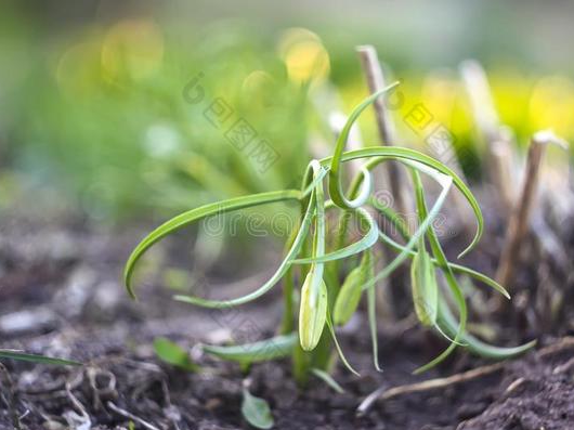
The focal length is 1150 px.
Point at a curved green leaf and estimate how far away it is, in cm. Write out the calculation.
Location: (197, 217)
Opposite edges: (126, 262), (297, 191)
Apparent size = √((297 - 126)² + (262 - 191)²) = 185 px
Real size ≈ 7.4 cm
Distance = focal length · real size / apparent size = 1150 · 7.4 / 185 = 46.0 cm
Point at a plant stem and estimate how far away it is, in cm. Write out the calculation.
Location: (523, 206)
Opposite edges: (501, 285), (545, 131)
Apparent size = √((545 - 501)² + (285 - 131)²) = 160 px
Real size ≈ 7.7 cm
Distance = focal length · real size / apparent size = 1150 · 7.7 / 160 = 55.3 cm
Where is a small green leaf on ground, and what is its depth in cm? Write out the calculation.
Location: (173, 354)
Opposite edges: (153, 341), (197, 369)
Apparent size = √((197 - 153)² + (369 - 341)²) = 52 px
Real size ≈ 2.4 cm
Distance = focal length · real size / apparent size = 1150 · 2.4 / 52 = 53.1 cm
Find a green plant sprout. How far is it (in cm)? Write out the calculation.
Location: (341, 255)
Opposite edges: (127, 287), (481, 235)
Apparent size = √((481 - 127)² + (287 - 235)²) = 358 px
Real size ≈ 14.6 cm
Distance = focal length · real size / apparent size = 1150 · 14.6 / 358 = 46.9 cm
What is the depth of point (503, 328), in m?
0.570
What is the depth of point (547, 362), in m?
0.521
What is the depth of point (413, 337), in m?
0.585
